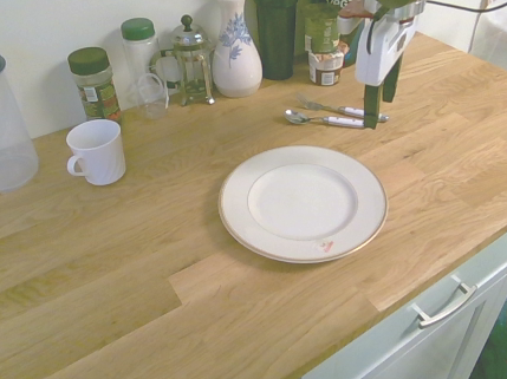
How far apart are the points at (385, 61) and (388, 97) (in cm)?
16.2
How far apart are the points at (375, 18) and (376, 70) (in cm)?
6.8
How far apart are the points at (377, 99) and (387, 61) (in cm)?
6.7
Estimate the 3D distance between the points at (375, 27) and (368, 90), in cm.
11.4
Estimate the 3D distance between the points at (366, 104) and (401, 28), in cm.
12.1
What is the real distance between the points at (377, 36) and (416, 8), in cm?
7.7
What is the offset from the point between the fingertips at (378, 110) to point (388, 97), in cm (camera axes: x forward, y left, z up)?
2.5, -2.2, 2.4
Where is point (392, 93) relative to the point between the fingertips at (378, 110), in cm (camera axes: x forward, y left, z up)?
1.7, -2.8, 2.9
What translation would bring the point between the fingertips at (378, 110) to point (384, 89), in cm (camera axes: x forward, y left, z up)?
1.9, -1.4, 3.7
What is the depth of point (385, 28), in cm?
60.6
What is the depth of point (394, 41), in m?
0.655
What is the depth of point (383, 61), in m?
0.625
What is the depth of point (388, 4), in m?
0.512
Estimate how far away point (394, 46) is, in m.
0.659
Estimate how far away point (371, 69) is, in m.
0.621
